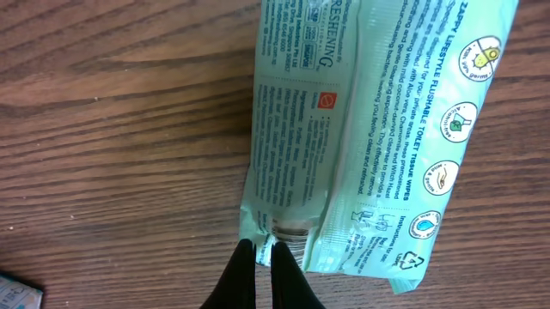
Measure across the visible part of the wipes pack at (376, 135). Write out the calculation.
Real size ~ 6.5 cm
Endpoints: (253, 119), (466, 147)
Apparent size = sqrt((466 - 253)**2 + (147 - 119)**2) = 215 px
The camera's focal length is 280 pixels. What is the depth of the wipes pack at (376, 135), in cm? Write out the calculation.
Distance = focal length * real size / apparent size = 280 * 6.5 / 215 = 8.5 cm
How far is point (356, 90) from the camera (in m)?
0.08
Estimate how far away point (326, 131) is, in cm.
8.2
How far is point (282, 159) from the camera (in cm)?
8.6
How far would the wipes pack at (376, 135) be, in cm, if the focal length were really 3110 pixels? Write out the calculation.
Distance = focal length * real size / apparent size = 3110 * 6.5 / 215 = 94.0 cm
